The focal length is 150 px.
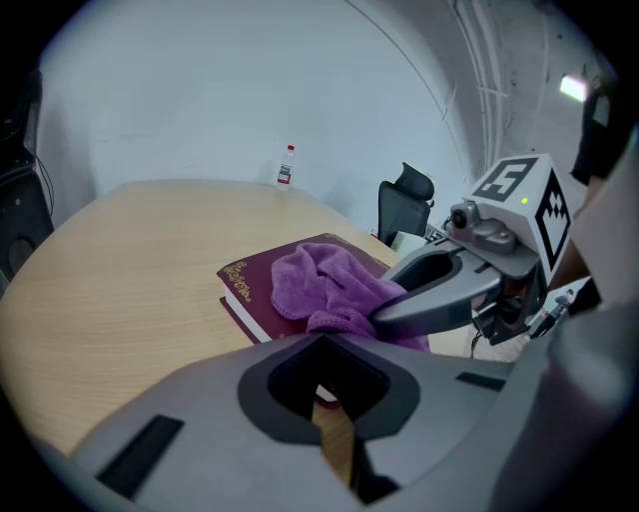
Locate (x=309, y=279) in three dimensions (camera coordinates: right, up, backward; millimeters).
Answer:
(-9, -20, -129)

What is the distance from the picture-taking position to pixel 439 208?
8.065 ft

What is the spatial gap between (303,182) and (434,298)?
3.274 ft

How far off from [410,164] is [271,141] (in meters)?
1.464

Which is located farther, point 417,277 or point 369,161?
point 369,161

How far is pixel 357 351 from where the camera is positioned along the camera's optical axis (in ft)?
0.241

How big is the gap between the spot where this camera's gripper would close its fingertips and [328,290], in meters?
0.028

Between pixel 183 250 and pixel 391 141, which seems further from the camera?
pixel 391 141

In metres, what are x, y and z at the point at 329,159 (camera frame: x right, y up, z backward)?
(0.075, 0.658, -0.916)

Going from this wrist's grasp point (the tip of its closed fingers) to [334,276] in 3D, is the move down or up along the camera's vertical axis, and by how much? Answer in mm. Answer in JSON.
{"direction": "up", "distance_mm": 37}

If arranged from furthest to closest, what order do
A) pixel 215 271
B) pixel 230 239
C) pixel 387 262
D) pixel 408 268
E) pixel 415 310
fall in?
pixel 387 262 → pixel 230 239 → pixel 215 271 → pixel 408 268 → pixel 415 310

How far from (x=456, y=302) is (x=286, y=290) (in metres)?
0.126

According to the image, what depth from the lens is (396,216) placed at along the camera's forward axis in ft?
2.840

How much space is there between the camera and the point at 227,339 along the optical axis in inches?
4.97

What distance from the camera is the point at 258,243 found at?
285 millimetres

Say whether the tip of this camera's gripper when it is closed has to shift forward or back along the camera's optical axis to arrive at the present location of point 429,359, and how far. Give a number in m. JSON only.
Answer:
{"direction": "back", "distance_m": 0.057}

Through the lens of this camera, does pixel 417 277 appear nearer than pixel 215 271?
Yes

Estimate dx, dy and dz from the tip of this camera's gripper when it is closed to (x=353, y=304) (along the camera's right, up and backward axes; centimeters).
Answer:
(1.9, 1.7, -0.1)

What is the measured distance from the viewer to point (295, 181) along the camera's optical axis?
89.4 cm

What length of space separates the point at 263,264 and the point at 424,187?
1.118m

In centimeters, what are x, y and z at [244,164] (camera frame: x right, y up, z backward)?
(-39.9, 49.2, -68.4)

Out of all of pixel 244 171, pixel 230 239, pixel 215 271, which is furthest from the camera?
pixel 244 171

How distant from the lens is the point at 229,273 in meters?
0.134

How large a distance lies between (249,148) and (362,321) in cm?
91.0

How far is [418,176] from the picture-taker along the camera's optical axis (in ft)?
2.592

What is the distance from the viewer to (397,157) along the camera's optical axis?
119.2 cm

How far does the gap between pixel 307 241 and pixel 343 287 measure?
0.134 meters
